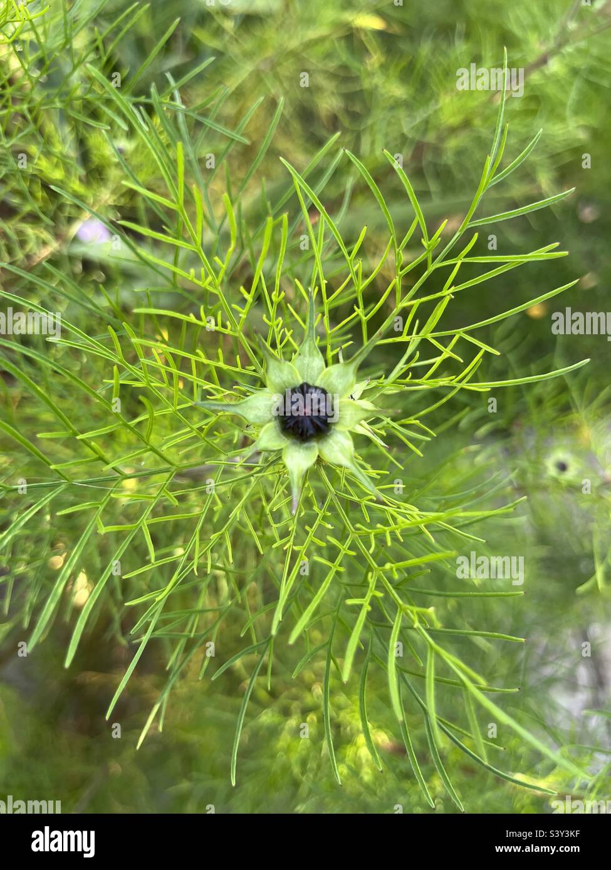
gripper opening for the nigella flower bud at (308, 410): 3 cm.
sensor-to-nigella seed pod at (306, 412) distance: 12 cm.
